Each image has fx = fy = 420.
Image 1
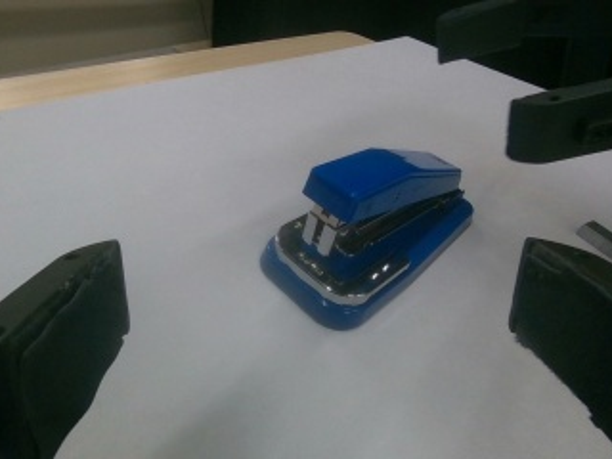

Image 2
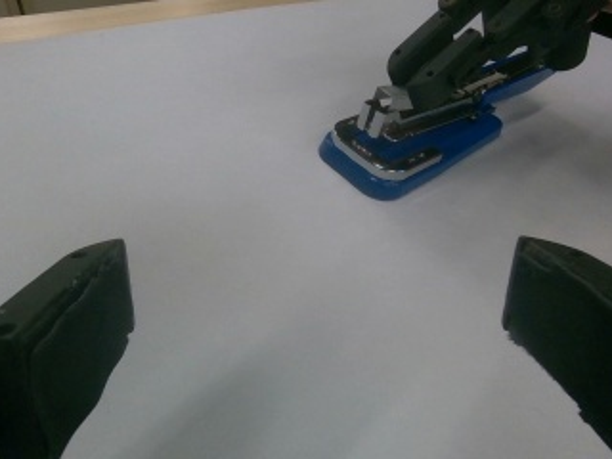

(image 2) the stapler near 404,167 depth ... 23 cm
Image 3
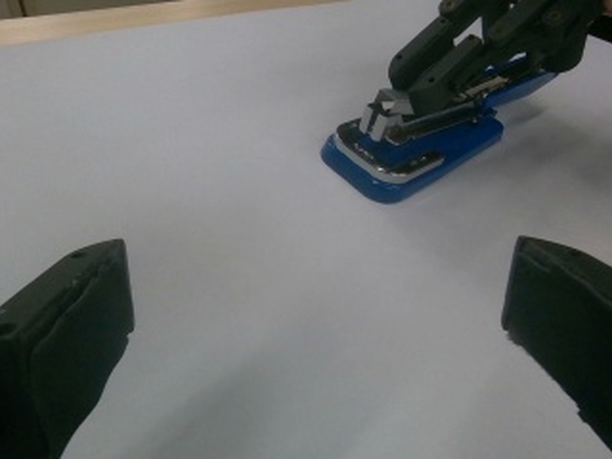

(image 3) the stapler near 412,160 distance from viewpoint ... 23 cm
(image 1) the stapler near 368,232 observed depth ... 19 cm
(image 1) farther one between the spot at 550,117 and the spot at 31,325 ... The spot at 550,117
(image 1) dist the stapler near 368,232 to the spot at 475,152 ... 19 cm
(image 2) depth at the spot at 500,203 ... 25 cm
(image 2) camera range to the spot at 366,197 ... 23 cm
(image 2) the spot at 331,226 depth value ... 21 cm
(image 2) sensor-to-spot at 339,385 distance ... 15 cm
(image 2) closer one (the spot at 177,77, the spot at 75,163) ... The spot at 75,163
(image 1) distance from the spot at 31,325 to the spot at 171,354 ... 10 cm
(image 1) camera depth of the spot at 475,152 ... 34 cm
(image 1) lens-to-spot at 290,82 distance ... 38 cm
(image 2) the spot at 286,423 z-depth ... 14 cm
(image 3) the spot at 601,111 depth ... 37 cm
